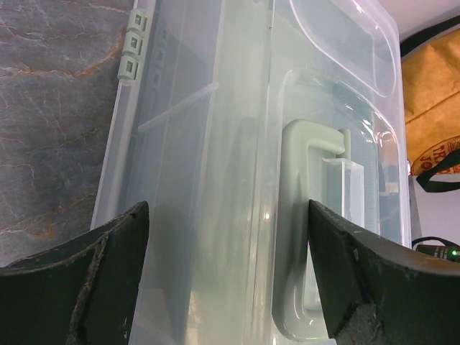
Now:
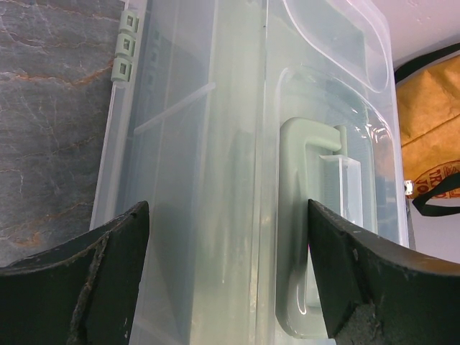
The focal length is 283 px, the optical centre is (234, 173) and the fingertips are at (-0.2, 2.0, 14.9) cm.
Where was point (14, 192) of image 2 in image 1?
[27, 186]
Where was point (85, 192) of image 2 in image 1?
[94, 183]
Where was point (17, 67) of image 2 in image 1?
[19, 62]
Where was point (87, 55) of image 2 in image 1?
[86, 46]
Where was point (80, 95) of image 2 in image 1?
[83, 87]
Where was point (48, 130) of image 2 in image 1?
[54, 123]
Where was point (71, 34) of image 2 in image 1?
[69, 25]
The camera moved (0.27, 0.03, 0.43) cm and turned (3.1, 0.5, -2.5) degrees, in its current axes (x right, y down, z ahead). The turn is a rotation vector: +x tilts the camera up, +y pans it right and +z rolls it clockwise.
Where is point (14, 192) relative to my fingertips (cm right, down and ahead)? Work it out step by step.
In image 1: (27, 186)
Lens distortion: small
Without the rotation = (27, 186) rotated by (-3.1, -0.5, 2.5) degrees = (22, 192)
Shift in x = 22 - 14 = 8 px, too small to triangulate
Depth by eye ≈ 23.5 cm
Right of the camera ≈ -18.6 cm
Down from the camera ≈ 1.6 cm
From the fingertips = (right, down, depth) - fingertips = (-18.6, 1.6, 23.5) - (-0.2, 2.0, 14.9) = (-18.4, -0.4, 8.6) cm
Would the fingertips close on that exact spot? no
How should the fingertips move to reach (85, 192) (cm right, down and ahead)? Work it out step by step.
In image 1: (94, 183)
Lens distortion: small
Without the rotation = (94, 183) rotated by (-3.1, -0.5, 2.5) degrees = (90, 192)
Shift in x = 90 - 85 = 5 px, too small to triangulate
Depth by eye ≈ 27.0 cm
Right of the camera ≈ -14.4 cm
Down from the camera ≈ 1.9 cm
From the fingertips = (right, down, depth) - fingertips = (-14.4, 1.9, 27.0) - (-0.2, 2.0, 14.9) = (-14.2, -0.1, 12.1) cm
Would the fingertips close on that exact spot? no
